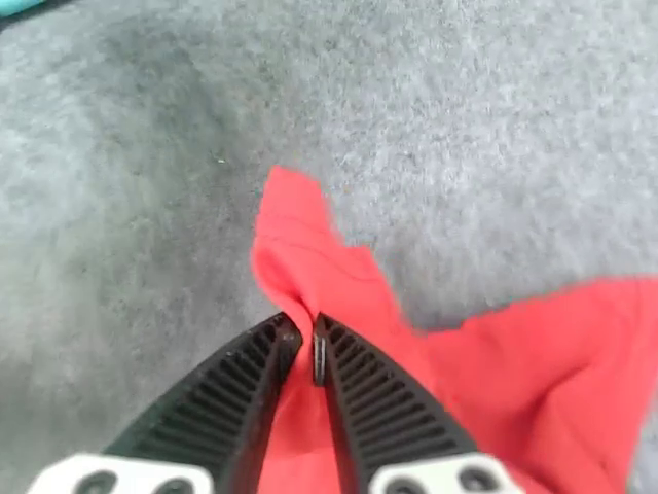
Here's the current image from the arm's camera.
Query: Quick one: depth of the spot at pixel (576, 72) in cm? Return JSON.
Result: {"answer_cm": 26.8}
Query: How much distance lies between the spot at pixel (491, 235) and the spot at pixel (467, 197), point to point in cm? Return JSON.
Result: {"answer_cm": 2.6}
Query: I'd like the distance from the camera to the spot at pixel (556, 333). (Unit: cm) Return JSON.
Result: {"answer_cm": 25.5}
